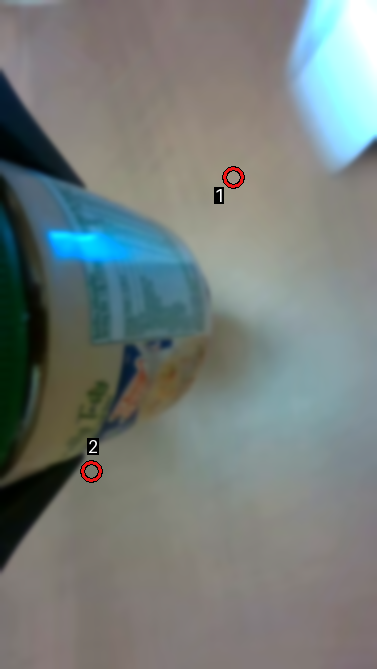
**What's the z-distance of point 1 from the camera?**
22.4 cm.

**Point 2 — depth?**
22.2 cm.

